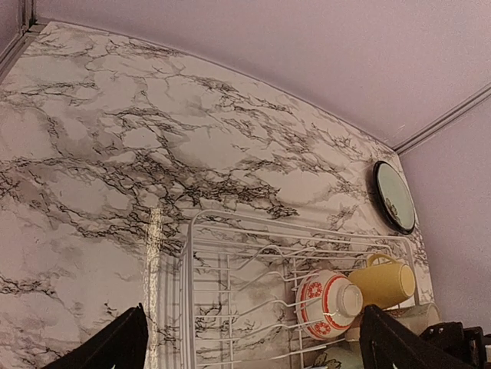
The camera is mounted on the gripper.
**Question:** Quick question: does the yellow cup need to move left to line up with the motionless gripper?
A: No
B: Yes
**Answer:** B

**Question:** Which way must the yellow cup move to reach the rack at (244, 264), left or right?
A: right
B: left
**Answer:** B

